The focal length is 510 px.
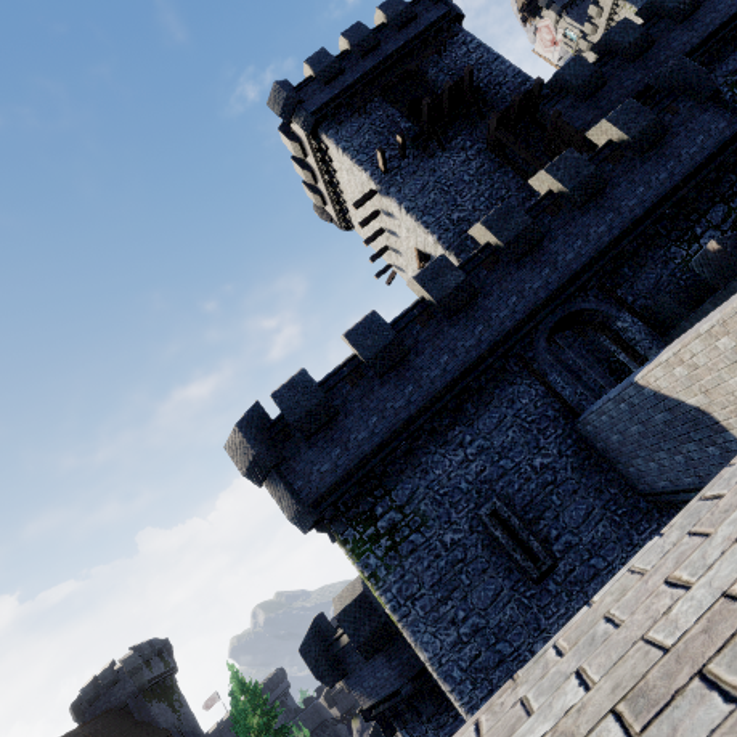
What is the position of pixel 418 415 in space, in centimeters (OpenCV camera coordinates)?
(159, 137, 1617)

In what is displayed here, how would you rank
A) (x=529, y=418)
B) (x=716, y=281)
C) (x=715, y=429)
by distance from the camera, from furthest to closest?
(x=529, y=418), (x=716, y=281), (x=715, y=429)

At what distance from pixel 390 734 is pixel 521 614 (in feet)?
29.5

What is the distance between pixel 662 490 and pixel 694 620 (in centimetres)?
1405

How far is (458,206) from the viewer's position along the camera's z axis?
2349cm

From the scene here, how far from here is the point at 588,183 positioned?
16.9m

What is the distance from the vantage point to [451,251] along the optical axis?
23.0m

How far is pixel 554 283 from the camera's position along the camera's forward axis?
16565mm

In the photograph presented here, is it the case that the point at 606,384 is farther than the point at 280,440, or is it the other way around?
the point at 606,384

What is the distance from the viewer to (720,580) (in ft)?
3.35

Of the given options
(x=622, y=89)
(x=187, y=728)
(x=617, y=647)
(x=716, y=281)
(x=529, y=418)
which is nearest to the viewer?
(x=617, y=647)

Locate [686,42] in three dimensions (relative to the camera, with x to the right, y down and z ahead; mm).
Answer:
(14158, -14535, 21402)

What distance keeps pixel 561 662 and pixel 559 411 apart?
1568 cm

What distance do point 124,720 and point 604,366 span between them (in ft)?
181

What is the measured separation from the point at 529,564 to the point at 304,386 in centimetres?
836

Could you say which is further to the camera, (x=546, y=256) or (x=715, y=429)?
(x=546, y=256)

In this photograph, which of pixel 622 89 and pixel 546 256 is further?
pixel 622 89

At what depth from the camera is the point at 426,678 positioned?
18178 millimetres

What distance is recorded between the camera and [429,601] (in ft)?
49.8

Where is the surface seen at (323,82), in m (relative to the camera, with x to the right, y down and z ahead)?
(-2.30, -15.01, 25.80)

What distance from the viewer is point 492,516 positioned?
50.3 feet

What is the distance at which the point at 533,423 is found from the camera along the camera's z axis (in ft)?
52.5

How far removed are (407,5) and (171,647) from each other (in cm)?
6632
